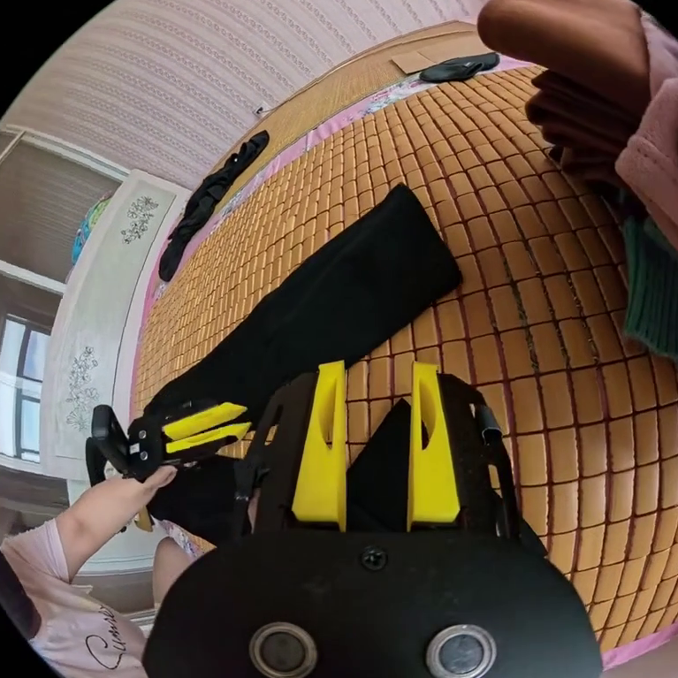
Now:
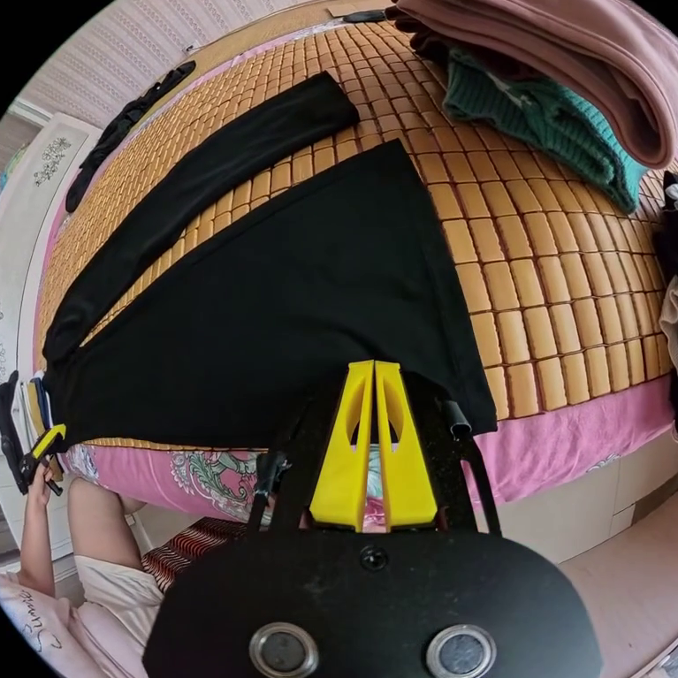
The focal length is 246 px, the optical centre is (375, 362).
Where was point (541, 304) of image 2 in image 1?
[633, 591]
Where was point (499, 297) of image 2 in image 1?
[601, 592]
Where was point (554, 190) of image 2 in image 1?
out of view
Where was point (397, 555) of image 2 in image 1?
on the gripper
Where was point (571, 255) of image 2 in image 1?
out of view
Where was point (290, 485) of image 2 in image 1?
on the gripper
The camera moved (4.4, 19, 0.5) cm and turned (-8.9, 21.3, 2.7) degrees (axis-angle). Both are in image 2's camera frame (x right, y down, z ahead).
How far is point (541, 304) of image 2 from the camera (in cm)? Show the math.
Match in image 1: (633, 591)
Lens distortion: too large to triangulate
Estimated depth: about 15.1 cm
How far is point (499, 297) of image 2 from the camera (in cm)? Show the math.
Match in image 1: (601, 592)
Lens distortion: too large to triangulate
Estimated depth: about 15.6 cm
